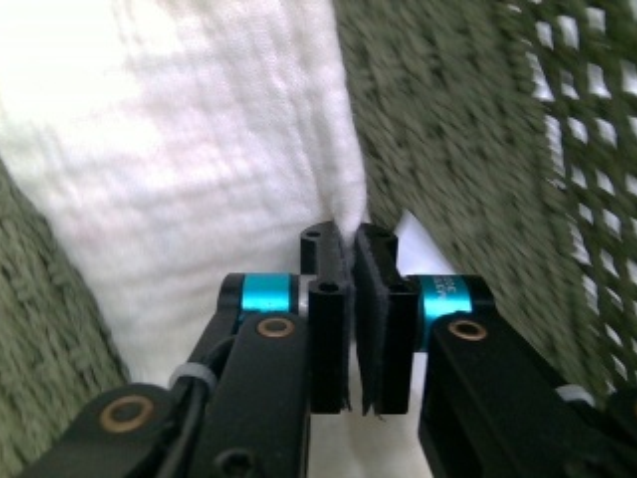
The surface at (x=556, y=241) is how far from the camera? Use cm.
13.7 cm.
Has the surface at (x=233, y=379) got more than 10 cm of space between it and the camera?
Nope
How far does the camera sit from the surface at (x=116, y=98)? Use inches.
Roughly 4.3 in from the viewpoint.
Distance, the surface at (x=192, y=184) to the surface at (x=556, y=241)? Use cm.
About 11.1 cm.
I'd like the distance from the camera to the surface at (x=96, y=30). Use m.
About 0.105 m.
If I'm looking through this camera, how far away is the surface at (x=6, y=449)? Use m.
Somewhere near 0.119 m.
